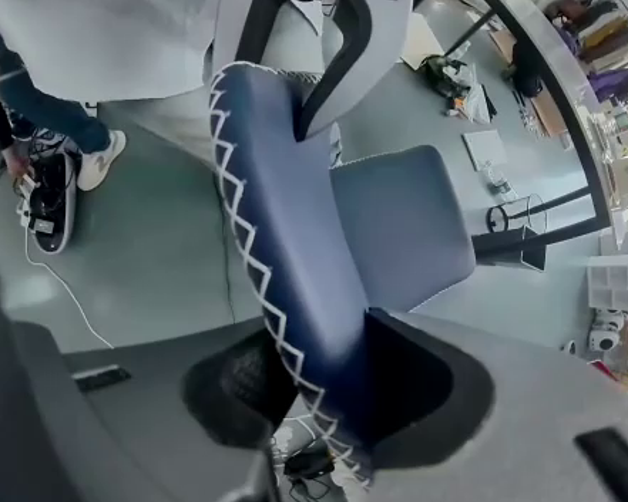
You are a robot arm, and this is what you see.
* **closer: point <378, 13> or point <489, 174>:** point <378, 13>
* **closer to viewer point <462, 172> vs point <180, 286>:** point <180, 286>
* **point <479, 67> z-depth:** 103 cm
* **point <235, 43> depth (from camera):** 8 cm
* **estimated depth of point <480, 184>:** 102 cm
